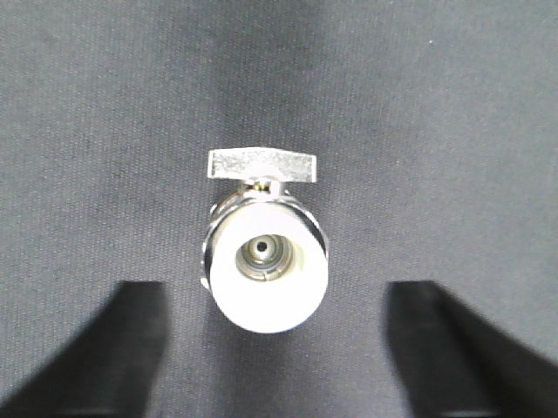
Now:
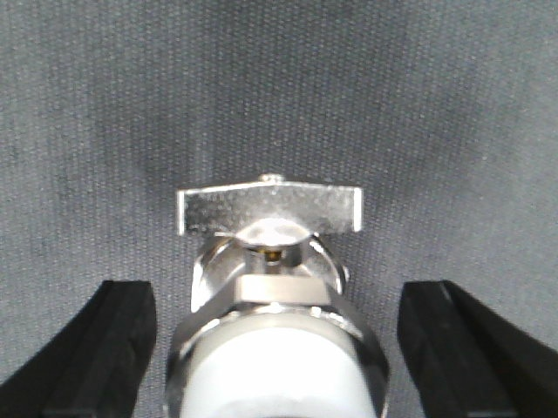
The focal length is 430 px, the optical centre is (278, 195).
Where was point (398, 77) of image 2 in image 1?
[341, 107]
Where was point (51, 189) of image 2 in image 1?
[109, 170]
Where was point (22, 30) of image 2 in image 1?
[104, 65]
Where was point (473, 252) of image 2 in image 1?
[395, 228]
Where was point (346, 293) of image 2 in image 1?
hidden
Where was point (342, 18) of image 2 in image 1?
[305, 69]
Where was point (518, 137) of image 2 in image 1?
[418, 149]
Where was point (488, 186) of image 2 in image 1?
[402, 181]
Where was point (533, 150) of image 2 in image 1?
[428, 158]
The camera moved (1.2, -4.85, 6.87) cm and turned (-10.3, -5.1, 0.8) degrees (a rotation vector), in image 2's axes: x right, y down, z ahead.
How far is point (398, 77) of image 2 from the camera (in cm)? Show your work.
In image 1: (341, 107)
Lens distortion: small
With the camera's turn undone = (341, 107) rotated by (10.3, 5.1, -0.8) degrees = (384, 19)
Disparity in y = 19 - 77 = -58 px
Pixels from centre = 19 - 195 = -176 px
Depth = (focal length · move down - pixels from centre · move ahead) / disparity = (430 · (-4.85) - (-176) · 6.87) / (-58) = (-2085.5 - (-1209.12)) / (-58) = -876.38 / (-58) = 15.1 cm
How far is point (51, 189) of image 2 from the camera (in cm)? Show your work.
In image 1: (109, 170)
Lens distortion: small
With the camera's turn undone = (109, 170) rotated by (10.3, 5.1, -0.8) degrees = (147, 95)
Disparity in x = 147 - 51 = 96 px
Pixels from centre = 147 - 278 = -131 px
Depth = (focal length · move right - pixels from centre · move ahead) / disparity = (430 · 1.2 - (-131) · 6.87) / 96 = (516 - (-899.97)) / 96 = 1415.97 / 96 = 14.7 cm
